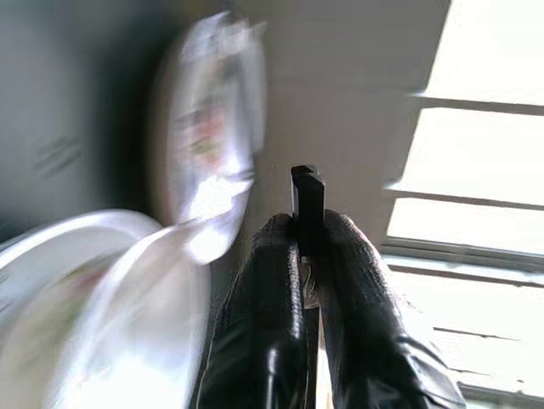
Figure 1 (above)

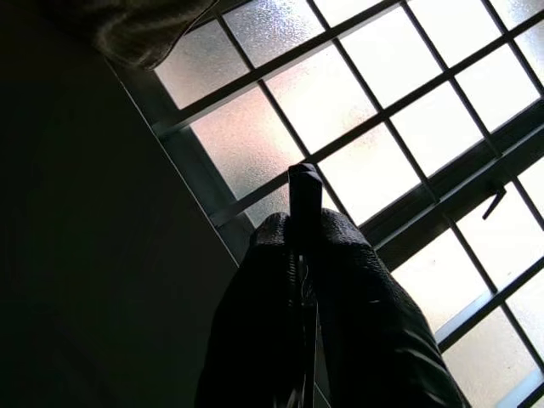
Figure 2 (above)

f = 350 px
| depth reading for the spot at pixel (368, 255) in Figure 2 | 7.2cm |
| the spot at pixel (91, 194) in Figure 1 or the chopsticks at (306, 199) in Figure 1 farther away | the spot at pixel (91, 194) in Figure 1 |
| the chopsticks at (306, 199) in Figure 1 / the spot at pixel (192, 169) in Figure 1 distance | 17.7cm |
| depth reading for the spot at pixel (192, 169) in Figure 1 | 24.6cm |
